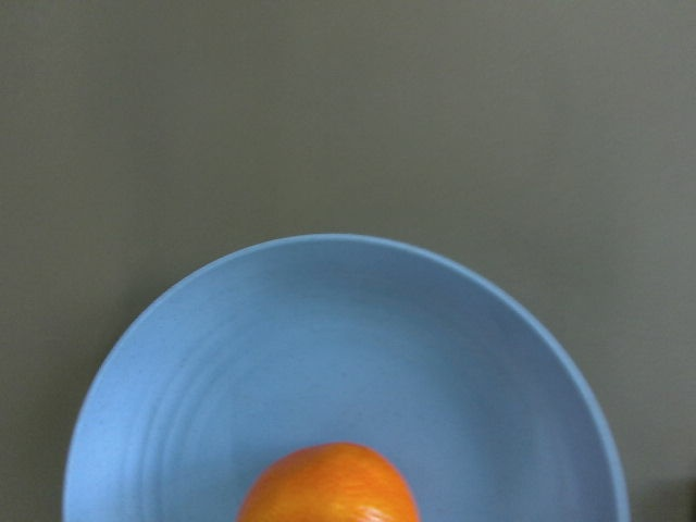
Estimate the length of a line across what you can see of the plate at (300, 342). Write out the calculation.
Physical size ≈ 19.5 cm
Edge pixels: (95, 378), (583, 378)
Size in the image = 583 - 95 = 488 px
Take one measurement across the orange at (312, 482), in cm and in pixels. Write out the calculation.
Physical size ≈ 6.0 cm
Edge pixels: (256, 482), (405, 482)
Size in the image = 405 - 256 = 149 px
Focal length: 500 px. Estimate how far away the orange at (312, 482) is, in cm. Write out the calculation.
Depth = focal length × physical size / size in the image = 500 × 6.0 / 149 = 20.1 cm
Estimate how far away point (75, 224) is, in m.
0.247
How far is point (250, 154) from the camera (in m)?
0.234
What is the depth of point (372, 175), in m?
0.225
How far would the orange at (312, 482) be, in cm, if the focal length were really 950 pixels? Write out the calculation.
Depth = focal length × physical size / size in the image = 950 × 6.0 / 149 = 38.3 cm
